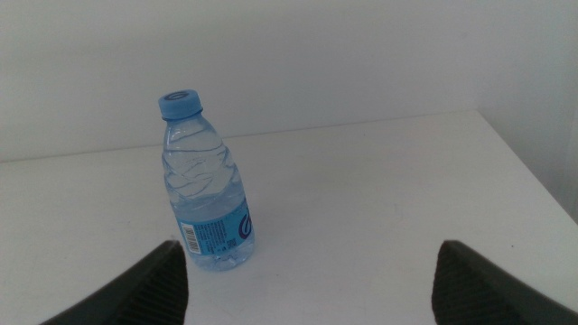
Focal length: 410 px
What distance separates the point at <197, 239> from the camera in centimeters? Format: JSON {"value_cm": 36.1}
The point at <382, 87> and the point at <505, 280>: distance in centimeters? Format: JSON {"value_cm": 54.2}
Which is nearest the camera out of the point at <510, 235> and the point at <382, 87>? Format: JSON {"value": "point at <510, 235>"}
Ranking the point at <325, 58> and the point at <505, 280> by distance from the camera, which comes out farther? Format: JSON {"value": "point at <325, 58>"}
Checking: how far is the point at <470, 139> from my camera right now in centimeters? Format: JSON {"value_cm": 55.3}
What's the distance from my viewpoint to the point at <334, 244> in centimeters? Format: JSON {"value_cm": 40.0}
Please give distance of the point at <510, 235> from the point at <197, 239>. In centimeters, please. Format: JSON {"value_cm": 28.7}
